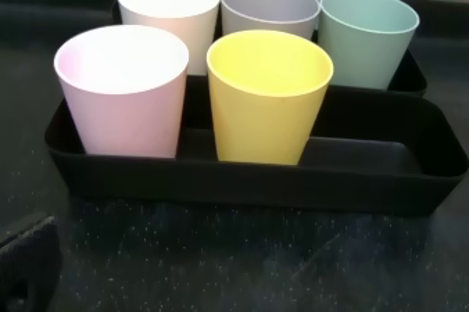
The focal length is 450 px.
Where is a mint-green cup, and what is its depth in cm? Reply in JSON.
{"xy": [360, 35], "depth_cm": 32.1}
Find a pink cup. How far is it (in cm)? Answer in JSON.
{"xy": [122, 63], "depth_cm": 29.6}
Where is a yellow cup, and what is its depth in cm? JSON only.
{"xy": [269, 68], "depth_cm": 30.6}
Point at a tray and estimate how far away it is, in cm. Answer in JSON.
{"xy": [396, 182], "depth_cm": 27.2}
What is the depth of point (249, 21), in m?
0.32
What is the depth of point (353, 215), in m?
0.30
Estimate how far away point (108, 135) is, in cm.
26.0
